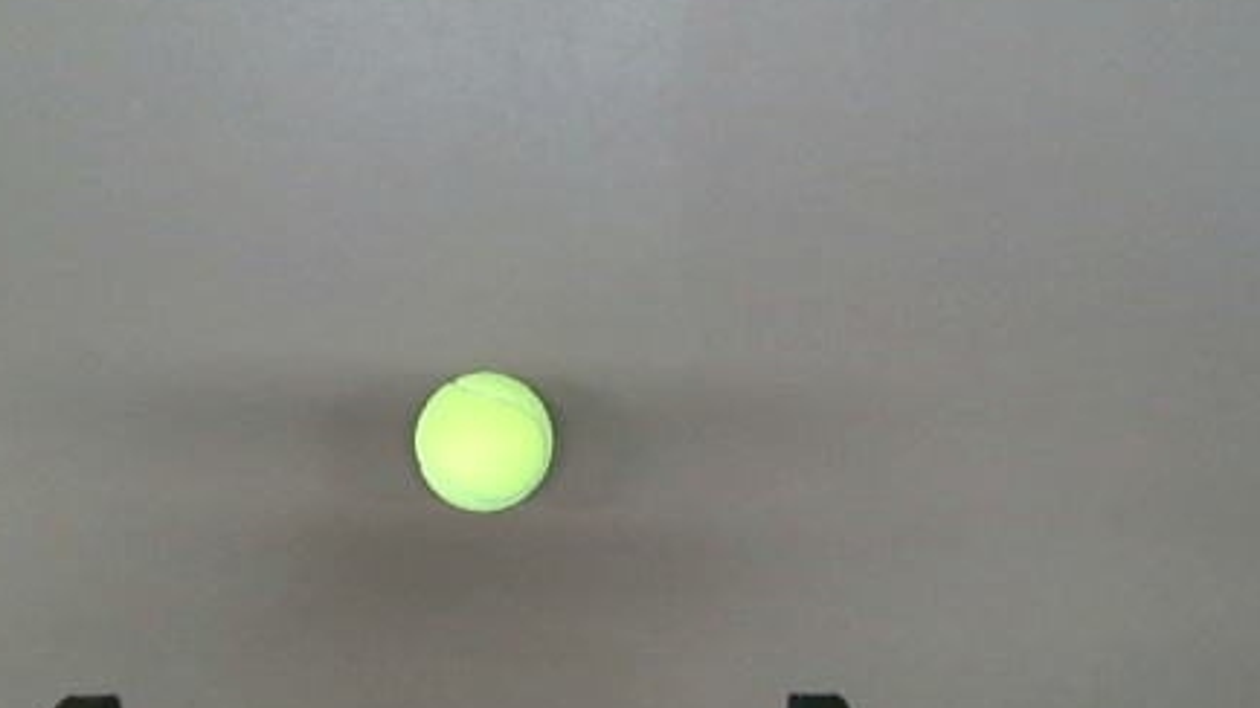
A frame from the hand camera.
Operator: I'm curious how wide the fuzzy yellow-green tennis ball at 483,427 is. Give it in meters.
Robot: 0.061m or so.
